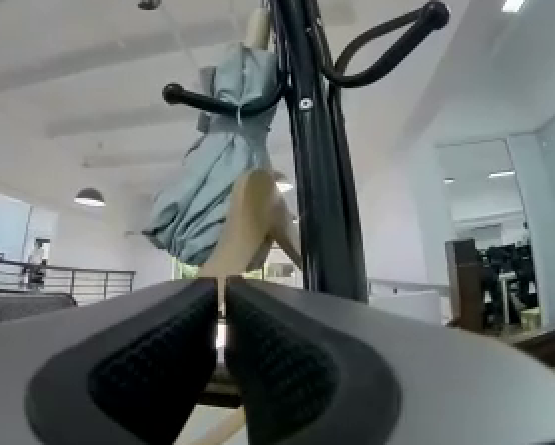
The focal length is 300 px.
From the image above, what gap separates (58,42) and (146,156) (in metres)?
2.855

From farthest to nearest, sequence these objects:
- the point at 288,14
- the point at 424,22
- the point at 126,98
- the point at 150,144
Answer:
the point at 150,144 > the point at 126,98 > the point at 288,14 > the point at 424,22

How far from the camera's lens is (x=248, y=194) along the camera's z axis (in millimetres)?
222

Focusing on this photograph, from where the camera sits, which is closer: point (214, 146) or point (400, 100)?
point (214, 146)

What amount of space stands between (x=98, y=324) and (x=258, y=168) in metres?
0.183

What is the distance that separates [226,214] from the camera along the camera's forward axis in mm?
222

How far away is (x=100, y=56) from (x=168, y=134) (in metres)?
2.012

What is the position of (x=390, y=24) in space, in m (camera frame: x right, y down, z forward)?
(0.139, -0.215, 0.292)

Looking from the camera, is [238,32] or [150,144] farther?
[150,144]

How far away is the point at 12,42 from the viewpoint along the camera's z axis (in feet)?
7.705

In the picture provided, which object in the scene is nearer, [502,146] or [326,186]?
[326,186]

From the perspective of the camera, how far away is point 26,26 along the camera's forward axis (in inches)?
85.45

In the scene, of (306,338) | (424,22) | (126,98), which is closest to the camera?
(306,338)

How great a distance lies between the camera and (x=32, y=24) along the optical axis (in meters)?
2.172

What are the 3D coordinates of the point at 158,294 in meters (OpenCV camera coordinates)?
(-0.039, 0.026, 0.099)

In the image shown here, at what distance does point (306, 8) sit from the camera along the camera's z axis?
0.850 ft

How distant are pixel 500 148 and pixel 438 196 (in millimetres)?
1077

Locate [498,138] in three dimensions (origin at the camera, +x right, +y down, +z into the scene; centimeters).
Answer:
(243.1, -75.4, 294.6)

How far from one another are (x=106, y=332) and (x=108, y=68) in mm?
4217

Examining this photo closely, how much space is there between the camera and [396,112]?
7.588 ft

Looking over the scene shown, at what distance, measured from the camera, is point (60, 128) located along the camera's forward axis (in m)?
4.160

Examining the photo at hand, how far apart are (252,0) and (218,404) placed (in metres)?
3.175

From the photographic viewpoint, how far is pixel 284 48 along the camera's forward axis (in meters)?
0.252
